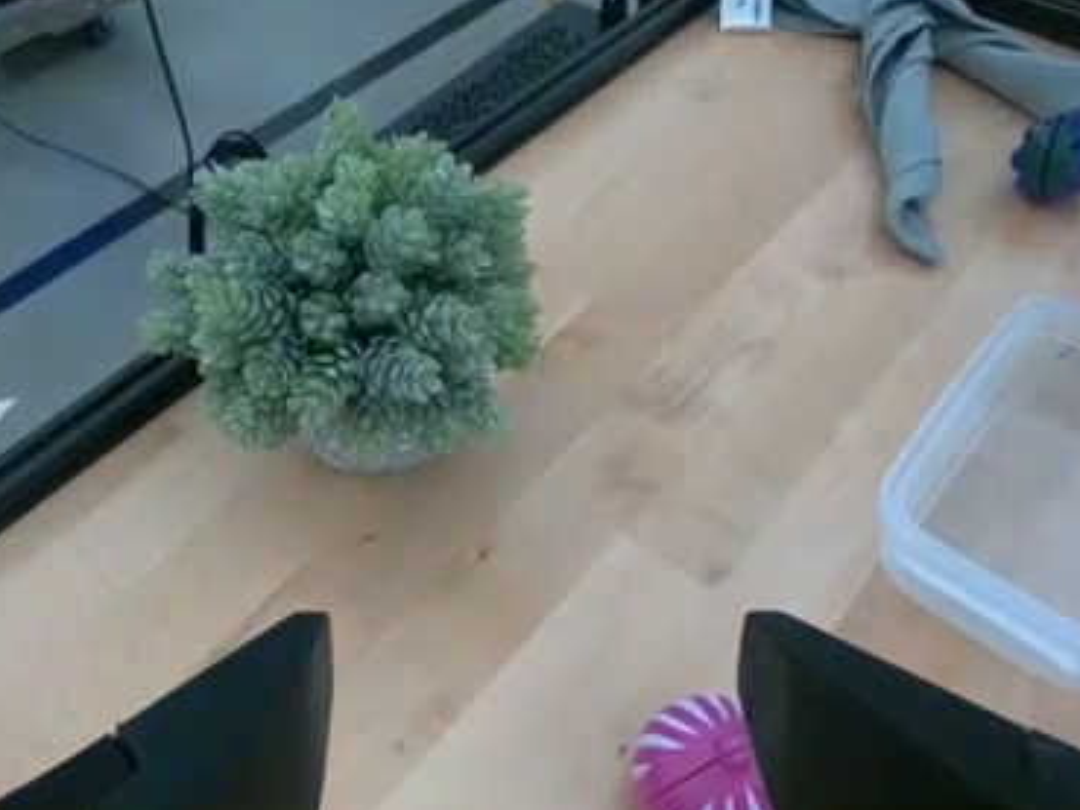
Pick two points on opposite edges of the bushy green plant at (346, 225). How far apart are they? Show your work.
Actual size ~ 12.5 cm
Edges: (336, 438), (352, 105)
Size in the image = sqrt((352 - 336)**2 + (438 - 105)**2) = 333 px
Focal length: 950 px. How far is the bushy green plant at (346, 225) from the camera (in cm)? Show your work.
Distance = focal length * actual size / size in the image = 950 * 12.5 / 333 = 35.7 cm
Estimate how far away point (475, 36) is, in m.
2.313
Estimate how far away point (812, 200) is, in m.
0.542
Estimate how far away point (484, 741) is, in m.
0.357
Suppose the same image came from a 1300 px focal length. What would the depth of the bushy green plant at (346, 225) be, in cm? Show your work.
Distance = focal length * actual size / size in the image = 1300 * 12.5 / 333 = 48.8 cm
